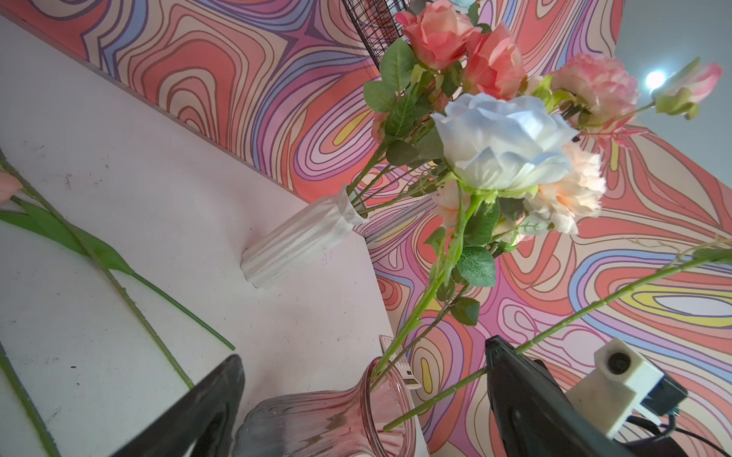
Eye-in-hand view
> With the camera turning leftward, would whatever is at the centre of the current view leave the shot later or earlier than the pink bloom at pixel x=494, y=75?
later
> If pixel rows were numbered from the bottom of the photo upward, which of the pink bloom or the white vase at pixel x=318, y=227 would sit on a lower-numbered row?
the white vase
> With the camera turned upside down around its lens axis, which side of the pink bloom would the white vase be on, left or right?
right
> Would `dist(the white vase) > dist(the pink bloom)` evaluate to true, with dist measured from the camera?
yes
